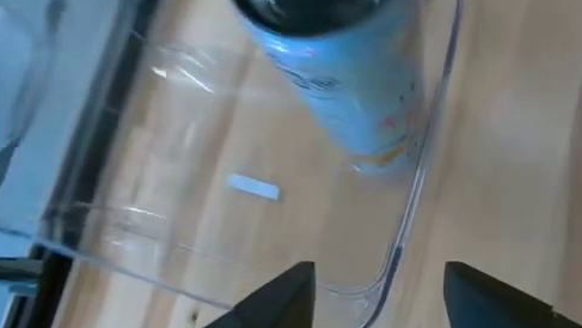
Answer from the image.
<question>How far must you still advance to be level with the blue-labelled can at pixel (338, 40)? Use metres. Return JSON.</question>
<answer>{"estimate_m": 0.015}</answer>
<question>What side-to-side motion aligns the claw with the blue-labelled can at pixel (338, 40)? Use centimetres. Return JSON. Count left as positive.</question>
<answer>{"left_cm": 1.3}</answer>
